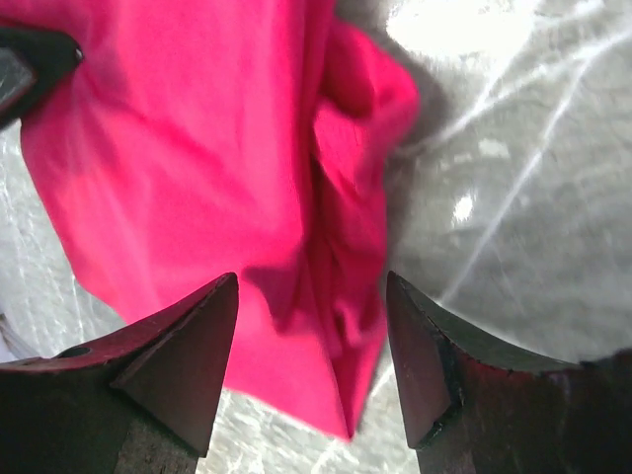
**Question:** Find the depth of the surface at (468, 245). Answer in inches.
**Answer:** About 5.3 inches

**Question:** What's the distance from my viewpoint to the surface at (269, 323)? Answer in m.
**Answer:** About 0.159 metres

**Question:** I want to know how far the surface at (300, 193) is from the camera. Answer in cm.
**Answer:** About 13.0 centimetres

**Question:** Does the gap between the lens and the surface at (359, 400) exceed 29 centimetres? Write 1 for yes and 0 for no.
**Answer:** 0

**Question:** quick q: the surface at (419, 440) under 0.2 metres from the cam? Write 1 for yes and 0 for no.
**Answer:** 1

